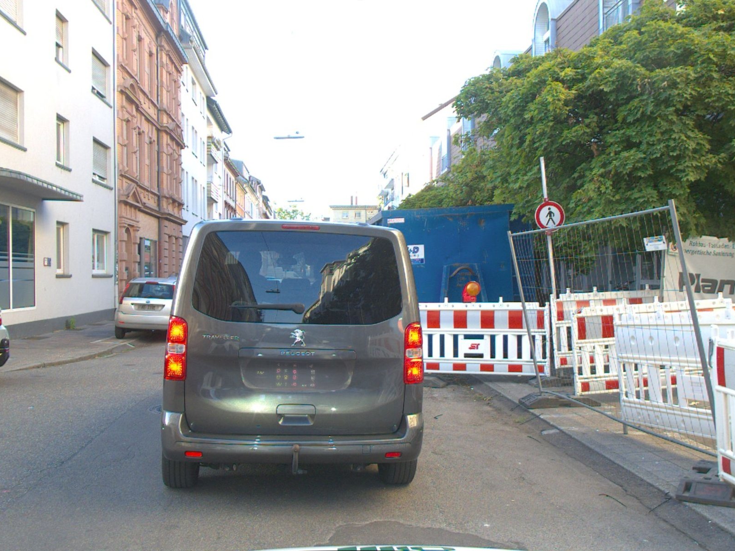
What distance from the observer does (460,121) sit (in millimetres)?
12765

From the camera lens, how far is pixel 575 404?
859 cm

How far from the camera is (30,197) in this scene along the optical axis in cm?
1805

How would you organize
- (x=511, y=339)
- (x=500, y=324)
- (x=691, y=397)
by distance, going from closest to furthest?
(x=691, y=397) → (x=500, y=324) → (x=511, y=339)

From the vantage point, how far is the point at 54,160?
19804 millimetres

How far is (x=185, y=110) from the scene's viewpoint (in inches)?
1594

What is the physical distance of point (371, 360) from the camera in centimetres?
497

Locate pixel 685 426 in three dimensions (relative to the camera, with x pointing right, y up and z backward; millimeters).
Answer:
(2706, -1226, -6369)

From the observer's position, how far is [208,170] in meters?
53.9

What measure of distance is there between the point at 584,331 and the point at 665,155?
255 cm

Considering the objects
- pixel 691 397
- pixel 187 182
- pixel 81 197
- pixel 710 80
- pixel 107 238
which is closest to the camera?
pixel 691 397

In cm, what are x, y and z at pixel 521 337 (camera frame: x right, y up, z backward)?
(259, -100, -1257)

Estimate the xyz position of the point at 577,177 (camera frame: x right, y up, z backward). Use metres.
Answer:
(3.23, 1.43, -11.43)

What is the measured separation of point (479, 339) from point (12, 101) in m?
12.5

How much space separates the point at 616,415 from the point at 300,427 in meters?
3.70

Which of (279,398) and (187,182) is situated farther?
(187,182)

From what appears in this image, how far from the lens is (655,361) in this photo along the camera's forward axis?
22.0 feet

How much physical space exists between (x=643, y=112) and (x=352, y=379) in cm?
644

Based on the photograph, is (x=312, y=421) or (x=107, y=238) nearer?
(x=312, y=421)

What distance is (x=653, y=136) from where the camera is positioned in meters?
9.52

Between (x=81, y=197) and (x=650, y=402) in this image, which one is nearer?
(x=650, y=402)

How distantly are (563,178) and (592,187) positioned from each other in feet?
8.66

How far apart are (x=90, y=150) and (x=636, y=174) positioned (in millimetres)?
18314
